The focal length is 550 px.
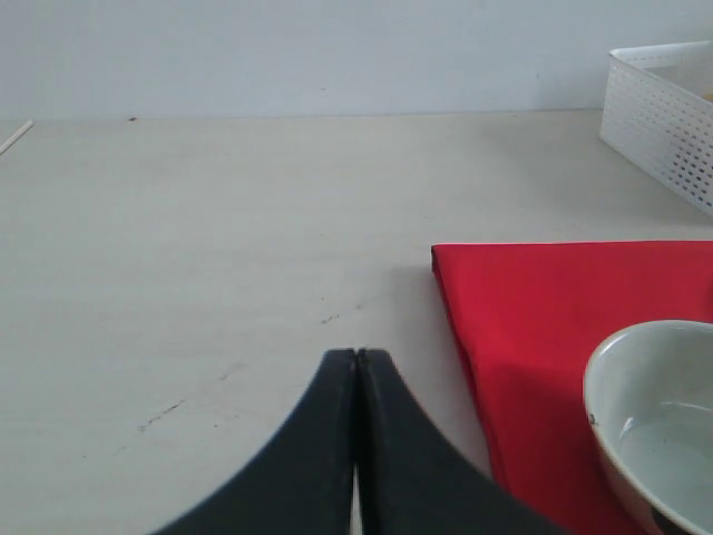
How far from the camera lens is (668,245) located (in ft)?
1.333

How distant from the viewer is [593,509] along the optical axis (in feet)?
0.822

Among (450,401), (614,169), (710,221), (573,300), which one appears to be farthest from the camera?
(614,169)

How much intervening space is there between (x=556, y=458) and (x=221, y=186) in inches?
14.95

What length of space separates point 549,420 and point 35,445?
276 mm

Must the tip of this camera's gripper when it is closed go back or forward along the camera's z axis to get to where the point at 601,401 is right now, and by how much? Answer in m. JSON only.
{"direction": "forward", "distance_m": 0.148}

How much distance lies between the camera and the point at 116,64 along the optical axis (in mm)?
627

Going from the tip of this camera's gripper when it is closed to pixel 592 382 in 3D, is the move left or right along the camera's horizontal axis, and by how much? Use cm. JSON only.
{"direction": "right", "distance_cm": 10.9}

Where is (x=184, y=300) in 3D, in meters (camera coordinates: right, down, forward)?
(-0.122, 0.041, 0.396)

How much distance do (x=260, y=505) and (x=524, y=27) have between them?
63.6 cm

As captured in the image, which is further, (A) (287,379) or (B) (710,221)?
(B) (710,221)

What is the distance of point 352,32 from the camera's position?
60.7cm

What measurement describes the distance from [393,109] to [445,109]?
6.2cm

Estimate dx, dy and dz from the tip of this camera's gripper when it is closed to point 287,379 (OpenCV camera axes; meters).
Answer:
(-0.042, 0.051, 0.215)

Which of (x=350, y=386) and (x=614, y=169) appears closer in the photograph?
(x=350, y=386)

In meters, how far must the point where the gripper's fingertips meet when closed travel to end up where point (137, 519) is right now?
0.208

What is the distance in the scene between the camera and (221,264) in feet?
1.406

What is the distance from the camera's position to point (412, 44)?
0.615 metres

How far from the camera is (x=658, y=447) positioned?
27.9 centimetres

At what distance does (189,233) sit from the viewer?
465mm

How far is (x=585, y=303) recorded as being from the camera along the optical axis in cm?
36.1

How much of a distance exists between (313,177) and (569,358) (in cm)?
30.3

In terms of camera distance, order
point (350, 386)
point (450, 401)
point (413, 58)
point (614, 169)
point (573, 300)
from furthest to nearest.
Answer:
point (413, 58)
point (614, 169)
point (573, 300)
point (450, 401)
point (350, 386)

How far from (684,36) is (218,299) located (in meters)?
0.578

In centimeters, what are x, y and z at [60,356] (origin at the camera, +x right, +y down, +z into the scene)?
(-18.8, 7.3, 35.5)

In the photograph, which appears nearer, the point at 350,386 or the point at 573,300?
the point at 350,386

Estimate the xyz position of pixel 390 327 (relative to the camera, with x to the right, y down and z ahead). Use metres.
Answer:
(0.024, 0.057, 0.369)
